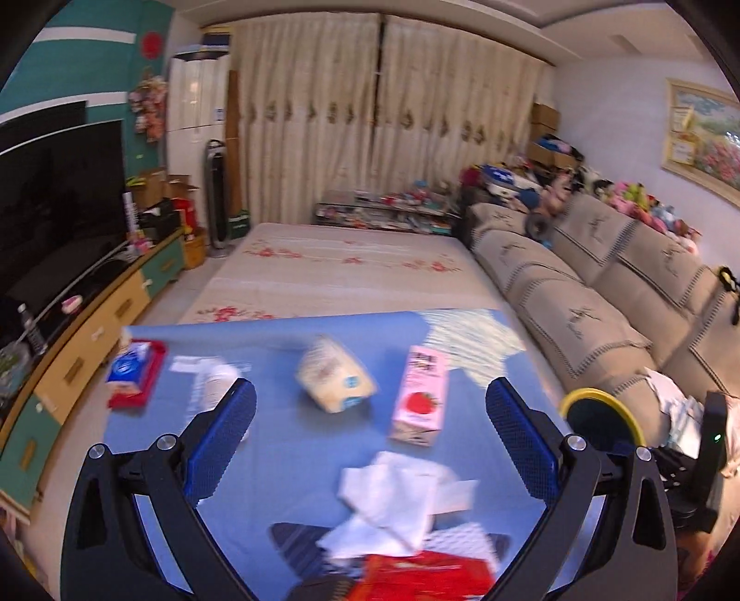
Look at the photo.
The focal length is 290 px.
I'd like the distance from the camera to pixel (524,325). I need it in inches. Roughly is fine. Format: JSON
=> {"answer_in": 54}
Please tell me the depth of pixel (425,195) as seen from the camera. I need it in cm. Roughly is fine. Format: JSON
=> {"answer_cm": 251}
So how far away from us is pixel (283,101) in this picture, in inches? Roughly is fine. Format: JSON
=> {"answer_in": 79}
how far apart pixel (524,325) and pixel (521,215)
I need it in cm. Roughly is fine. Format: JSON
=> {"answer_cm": 103}
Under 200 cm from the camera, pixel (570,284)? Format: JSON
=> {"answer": true}
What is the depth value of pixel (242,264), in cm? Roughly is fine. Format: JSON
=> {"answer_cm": 167}
